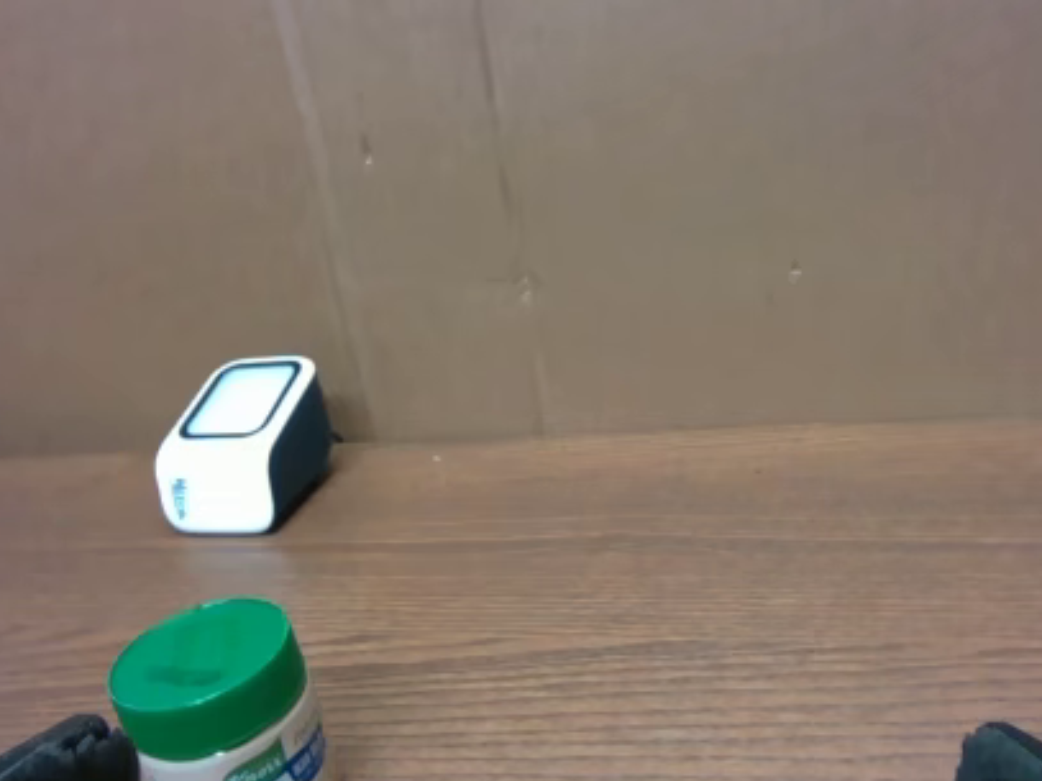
* **the white barcode scanner at <241, 464> grip opening:** 4.5 in
* **the white barcode scanner at <241, 464> or the green-lidded jar at <206, 679> nearer camera:** The green-lidded jar
